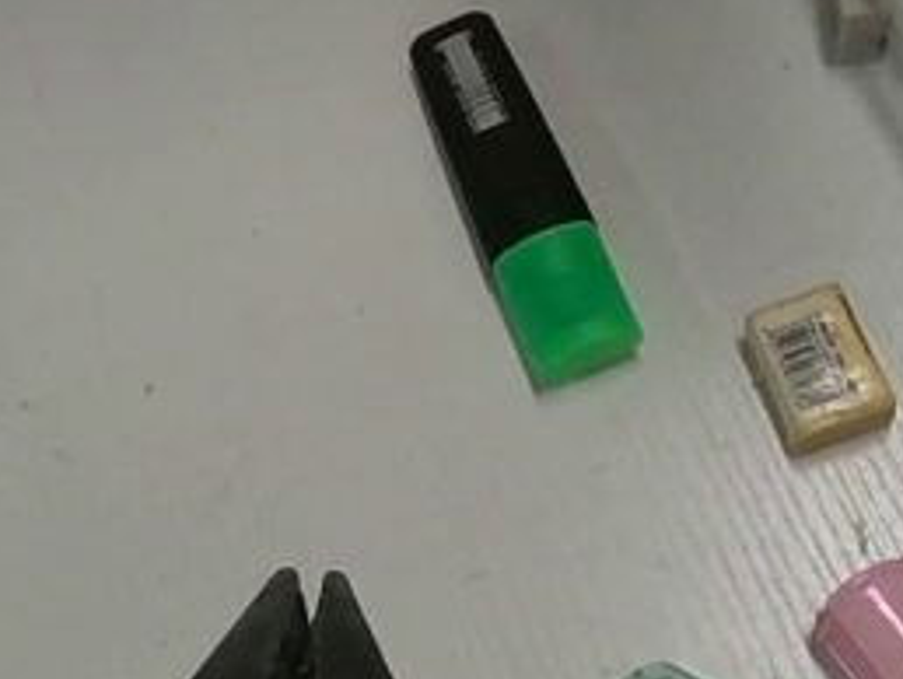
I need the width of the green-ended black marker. The green-ended black marker: about 27 millimetres.
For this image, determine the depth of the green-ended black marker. It's about 317 millimetres away.
